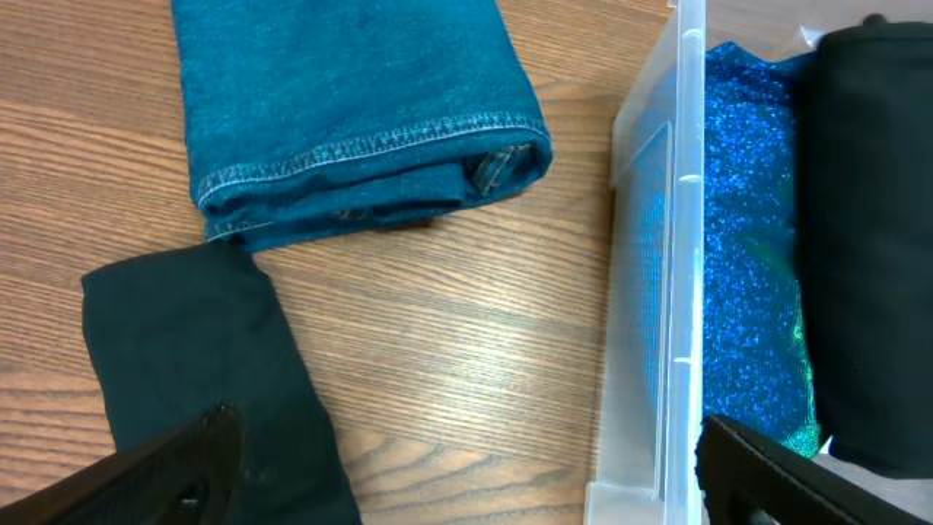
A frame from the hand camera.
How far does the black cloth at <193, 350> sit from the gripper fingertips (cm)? 22 cm
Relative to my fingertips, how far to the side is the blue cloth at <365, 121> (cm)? 6 cm to the left
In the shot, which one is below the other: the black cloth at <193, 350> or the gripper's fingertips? the gripper's fingertips
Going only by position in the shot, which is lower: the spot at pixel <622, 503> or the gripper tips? the spot at pixel <622, 503>
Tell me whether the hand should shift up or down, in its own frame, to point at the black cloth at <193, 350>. down
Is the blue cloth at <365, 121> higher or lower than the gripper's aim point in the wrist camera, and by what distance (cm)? 3 cm up
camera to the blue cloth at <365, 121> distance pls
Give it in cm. 27 cm
